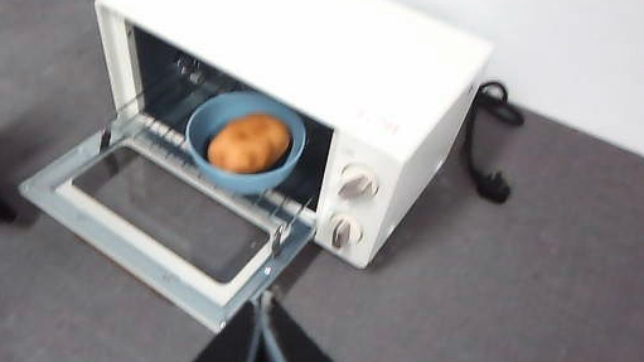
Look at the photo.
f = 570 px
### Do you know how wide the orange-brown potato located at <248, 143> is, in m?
0.083 metres

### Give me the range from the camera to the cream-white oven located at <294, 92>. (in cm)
50.9 centimetres

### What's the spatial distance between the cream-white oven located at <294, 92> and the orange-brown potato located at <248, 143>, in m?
0.072 metres

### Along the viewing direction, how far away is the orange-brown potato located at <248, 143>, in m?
0.552 metres

